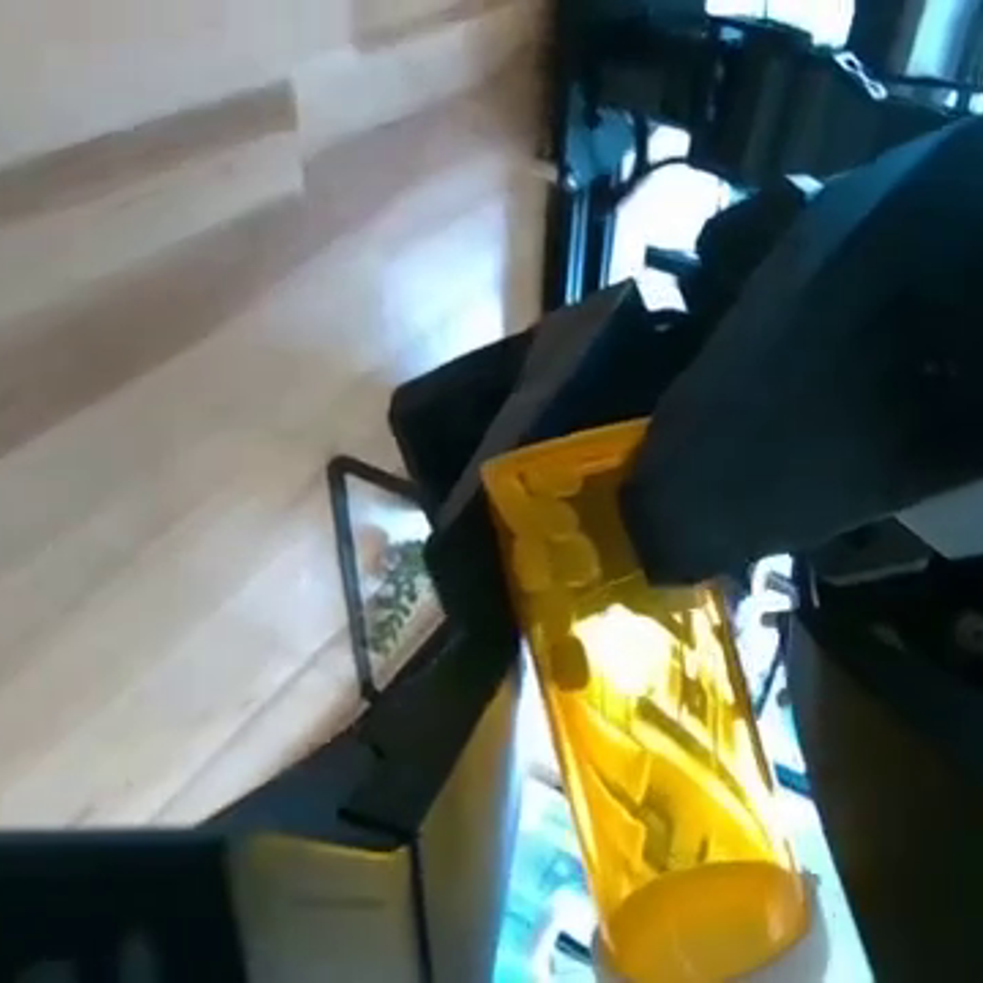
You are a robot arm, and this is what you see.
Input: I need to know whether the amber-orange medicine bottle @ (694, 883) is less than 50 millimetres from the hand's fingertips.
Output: yes
